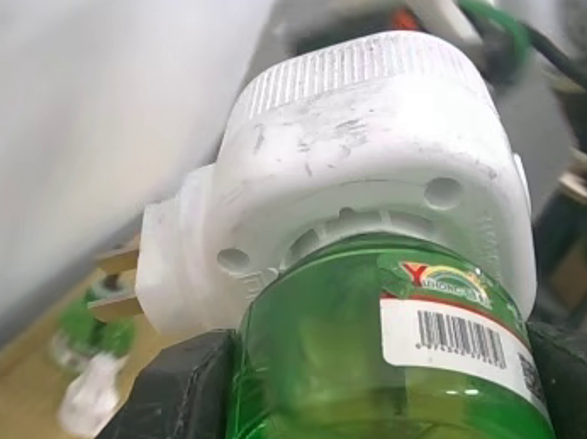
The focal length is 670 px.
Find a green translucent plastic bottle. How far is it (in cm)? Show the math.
Position in the image: (389, 438)
Opposite edges: (231, 399), (542, 399)
Size in pixels = 542 − 231 = 311 px
Real size ≈ 3.8 cm
Depth = focal length × real size ÷ size in pixels = 670 × 3.8 ÷ 311 = 8.2 cm
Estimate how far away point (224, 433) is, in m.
0.084
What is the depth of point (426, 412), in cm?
7.3
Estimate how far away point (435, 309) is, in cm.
8.0
